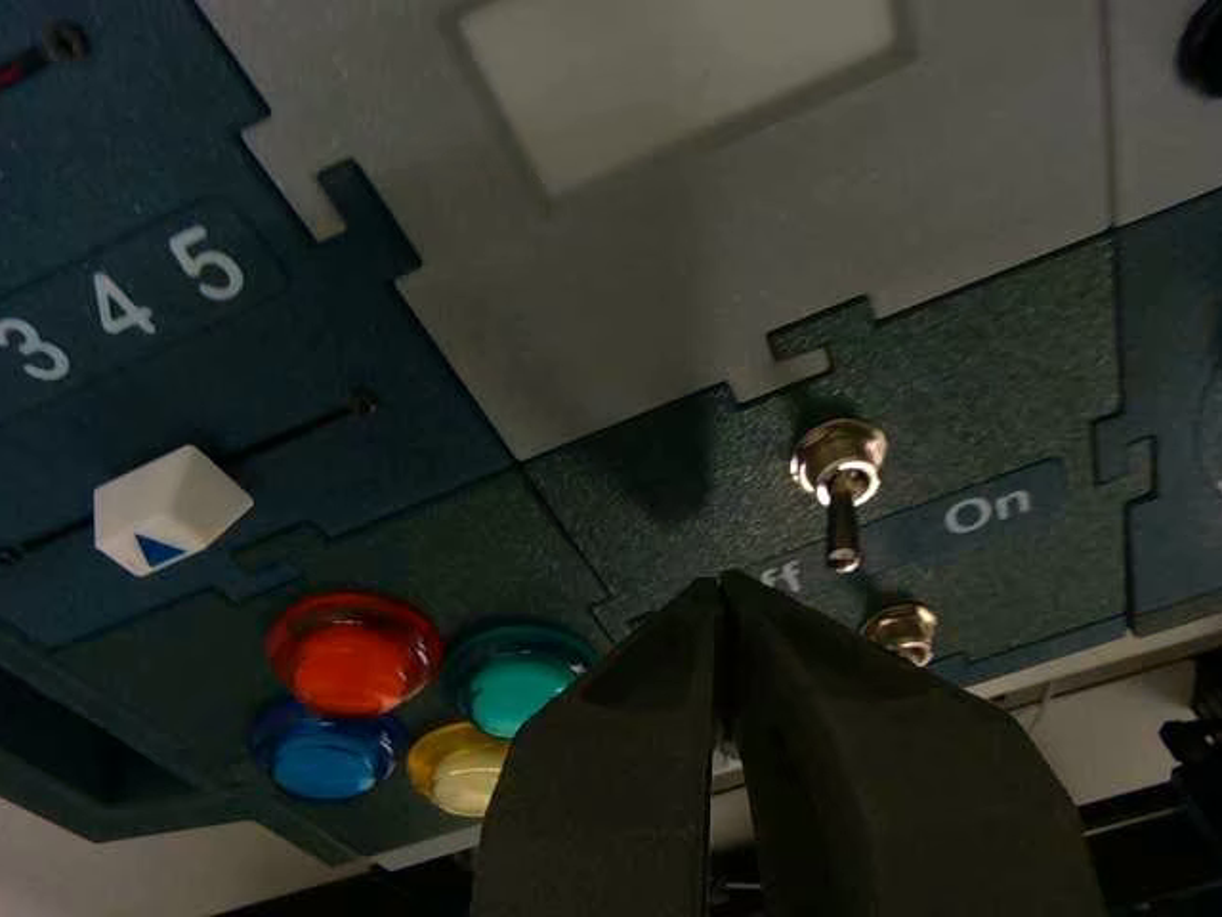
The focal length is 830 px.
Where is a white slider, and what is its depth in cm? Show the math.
Position in the image: (170, 509)
Endpoints: (145, 463), (189, 556)
Apparent size = √((189 - 145)² + (556 - 463)²) = 103 px
Actual size ≈ 1.6 cm
Depth = focal length · actual size / apparent size = 830 · 1.6 / 103 = 12.9 cm
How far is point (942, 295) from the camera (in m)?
0.126
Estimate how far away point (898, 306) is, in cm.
12.7
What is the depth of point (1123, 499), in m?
0.160
